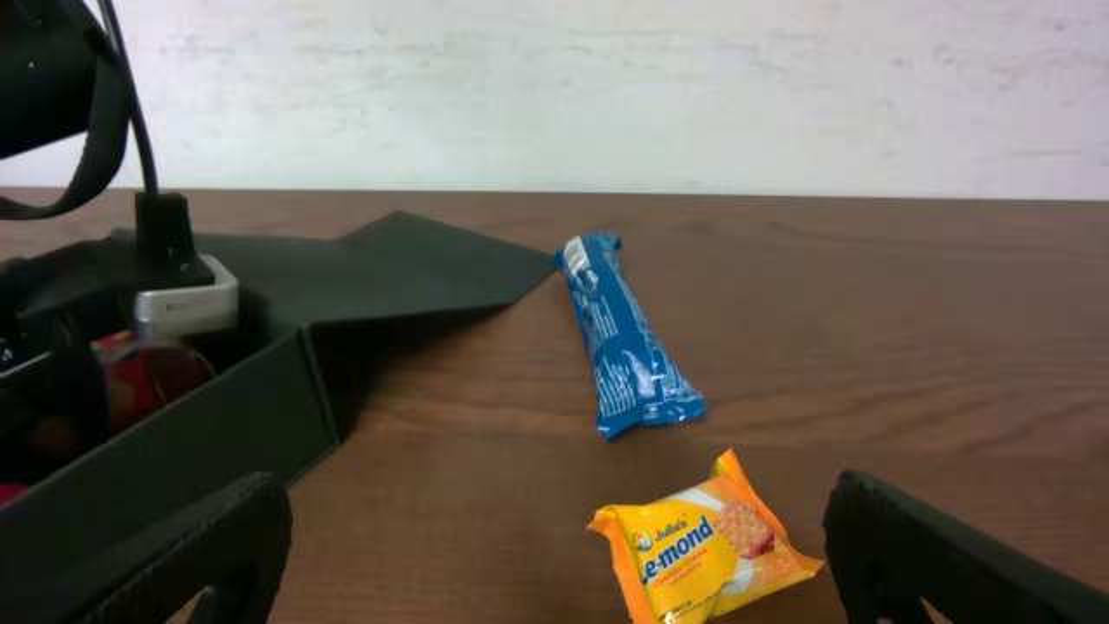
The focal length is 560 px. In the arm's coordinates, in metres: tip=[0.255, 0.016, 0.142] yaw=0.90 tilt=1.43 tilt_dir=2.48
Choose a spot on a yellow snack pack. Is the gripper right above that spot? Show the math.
Yellow snack pack: at (706, 555)
Going straight down, the gripper lands: below the picture
Offset right in the picture ≈ 0.059 m
Offset up in the picture ≈ 0.080 m
Picture right, in the arm's axes = (cos(yaw), sin(yaw)) = (cos(0.90), sin(0.90)) = (0.622, 0.783)
Picture up, in the arm's axes = (-sin(yaw), cos(yaw)) = (-0.783, 0.622)
Move = offset right × picture right + offset up × picture up = 0.059 × (0.622, 0.783) + 0.080 × (-0.783, 0.622) = (-0.026, 0.096) m
New position = tip + move = (0.255, 0.016) + (-0.026, 0.096) = (0.229, 0.112) m
Distance to move = √((-0.026)² + 0.096²) = 0.099 m
Lined up (within 0.02 m)? 0.099 ≥ 0.02, so no
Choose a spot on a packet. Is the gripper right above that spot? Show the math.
Packet: at (645, 390)
Going straight down, the gripper lands: below the picture
Offset right in the picture ≈ 0.045 m
Offset up in the picture ≈ 0.170 m
Picture right, in the arm's axes = (cos(yaw), sin(yaw)) = (cos(0.90), sin(0.90)) = (0.622, 0.783)
Picture up, in the arm's axes = (-sin(yaw), cos(yaw)) = (-0.783, 0.622)
Move = offset right × picture right + offset up × picture up = 0.045 × (0.622, 0.783) + 0.170 × (-0.783, 0.622) = (-0.105, 0.141) m
New position = tip + move = (0.255, 0.016) + (-0.105, 0.141) = (0.150, 0.157) m
Distance to move = √((-0.105)² + 0.141²) = 0.176 m
Lined up (within 0.02 m)? 0.176 ≥ 0.02, so no
